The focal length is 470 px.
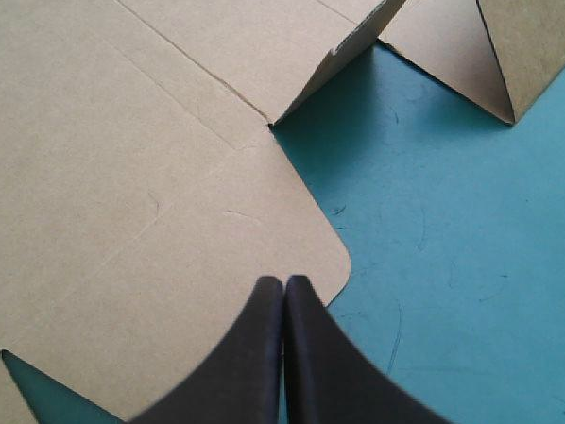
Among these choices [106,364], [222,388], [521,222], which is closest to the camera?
[222,388]

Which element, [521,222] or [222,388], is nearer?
[222,388]

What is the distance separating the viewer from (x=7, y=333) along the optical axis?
0.227 m

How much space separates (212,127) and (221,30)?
0.254 feet

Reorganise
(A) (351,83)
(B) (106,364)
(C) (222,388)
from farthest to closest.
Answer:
(A) (351,83), (B) (106,364), (C) (222,388)

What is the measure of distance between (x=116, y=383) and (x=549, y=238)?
0.740ft

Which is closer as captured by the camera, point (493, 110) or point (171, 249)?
point (171, 249)

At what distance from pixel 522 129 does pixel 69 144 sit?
0.265m

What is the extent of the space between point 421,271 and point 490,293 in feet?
0.111

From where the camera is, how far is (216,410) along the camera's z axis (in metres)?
0.066

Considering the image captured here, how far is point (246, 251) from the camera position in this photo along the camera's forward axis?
24.4 cm

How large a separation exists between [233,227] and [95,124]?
0.108m

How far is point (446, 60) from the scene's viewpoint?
29.7cm

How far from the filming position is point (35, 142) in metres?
0.270

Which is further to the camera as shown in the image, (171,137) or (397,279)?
(171,137)

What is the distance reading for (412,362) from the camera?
222 millimetres

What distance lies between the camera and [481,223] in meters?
0.251

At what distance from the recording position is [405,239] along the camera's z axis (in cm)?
24.7

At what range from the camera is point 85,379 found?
218mm

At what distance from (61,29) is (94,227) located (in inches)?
5.88

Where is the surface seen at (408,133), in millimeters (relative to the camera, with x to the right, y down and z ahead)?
(74, -46, 274)

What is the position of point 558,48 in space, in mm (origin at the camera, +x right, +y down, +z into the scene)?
(168, -99, 284)

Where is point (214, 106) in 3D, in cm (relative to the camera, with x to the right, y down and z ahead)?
(-4.1, -6.5, 28.2)
